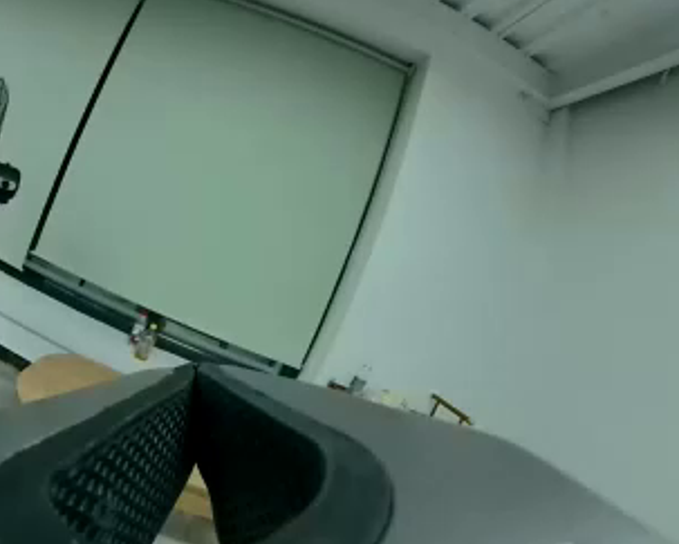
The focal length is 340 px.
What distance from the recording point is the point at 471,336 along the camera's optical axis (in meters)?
2.124

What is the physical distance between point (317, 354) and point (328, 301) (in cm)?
30.6

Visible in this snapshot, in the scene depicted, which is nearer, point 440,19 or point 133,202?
point 133,202

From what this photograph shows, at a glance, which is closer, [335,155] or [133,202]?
[133,202]

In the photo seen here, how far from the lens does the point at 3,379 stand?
1185 millimetres

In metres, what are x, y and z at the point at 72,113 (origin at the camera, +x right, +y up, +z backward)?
(-1.426, 0.870, -1.338)

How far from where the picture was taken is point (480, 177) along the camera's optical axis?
2015 millimetres

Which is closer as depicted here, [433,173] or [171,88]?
[171,88]

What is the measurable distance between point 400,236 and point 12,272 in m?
2.276

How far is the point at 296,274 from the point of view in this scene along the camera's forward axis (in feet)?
6.342

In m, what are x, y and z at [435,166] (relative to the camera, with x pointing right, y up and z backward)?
(0.548, 0.553, -1.904)

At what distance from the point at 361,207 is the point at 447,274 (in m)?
0.599

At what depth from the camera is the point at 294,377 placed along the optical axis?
2067 millimetres

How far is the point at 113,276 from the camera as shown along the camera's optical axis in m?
1.577

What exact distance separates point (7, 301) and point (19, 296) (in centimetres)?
8.1

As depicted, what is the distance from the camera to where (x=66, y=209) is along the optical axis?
1.419 meters

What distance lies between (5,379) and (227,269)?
137.2 cm

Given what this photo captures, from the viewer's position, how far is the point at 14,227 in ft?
4.306

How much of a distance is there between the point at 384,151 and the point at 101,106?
1.674 meters

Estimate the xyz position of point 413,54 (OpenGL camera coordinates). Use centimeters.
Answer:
(52.2, 124.3, -187.2)

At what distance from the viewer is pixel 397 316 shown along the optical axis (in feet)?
6.352
